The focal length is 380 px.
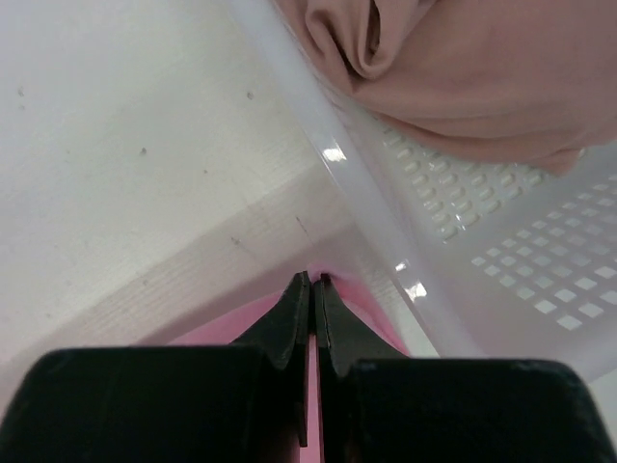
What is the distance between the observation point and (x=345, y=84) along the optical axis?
0.531 feet

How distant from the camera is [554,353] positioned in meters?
0.154

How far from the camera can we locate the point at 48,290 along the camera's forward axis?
9.65 inches

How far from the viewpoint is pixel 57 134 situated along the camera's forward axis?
234 millimetres

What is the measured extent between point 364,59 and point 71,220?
206 mm

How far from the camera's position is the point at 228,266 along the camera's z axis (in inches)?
9.58

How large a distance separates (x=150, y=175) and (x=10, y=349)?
152 millimetres

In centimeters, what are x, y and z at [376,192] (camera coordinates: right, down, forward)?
(2.2, -1.7, 14.2)

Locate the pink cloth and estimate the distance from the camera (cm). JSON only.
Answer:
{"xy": [349, 289], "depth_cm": 24.1}

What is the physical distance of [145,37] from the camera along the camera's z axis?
227mm

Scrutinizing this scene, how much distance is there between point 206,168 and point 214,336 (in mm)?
108

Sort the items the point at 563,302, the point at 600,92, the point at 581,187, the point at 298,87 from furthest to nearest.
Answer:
1. the point at 581,187
2. the point at 600,92
3. the point at 563,302
4. the point at 298,87

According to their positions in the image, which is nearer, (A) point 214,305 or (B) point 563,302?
(B) point 563,302

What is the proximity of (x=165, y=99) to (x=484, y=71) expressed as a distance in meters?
0.182

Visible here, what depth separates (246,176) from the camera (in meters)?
0.237

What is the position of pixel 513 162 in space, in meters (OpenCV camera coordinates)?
(0.113, -0.043, 0.217)

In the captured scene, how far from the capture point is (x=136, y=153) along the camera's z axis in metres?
0.235

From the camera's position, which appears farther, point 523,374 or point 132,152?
point 132,152
